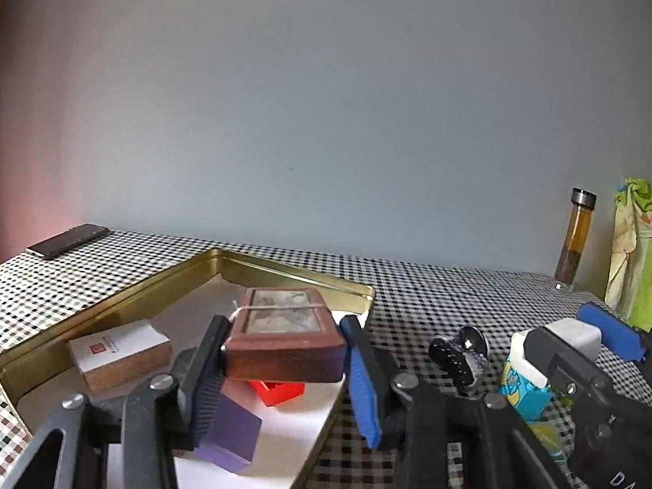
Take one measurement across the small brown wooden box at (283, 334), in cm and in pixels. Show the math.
Physical span ≈ 3.8 cm
Edge pixels: (230, 334), (341, 335)
Span in the image = √((341 − 230)² + (335 − 334)²) = 111 px
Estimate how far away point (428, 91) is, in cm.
42.9
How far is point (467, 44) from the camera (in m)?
0.39
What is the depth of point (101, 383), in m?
0.17
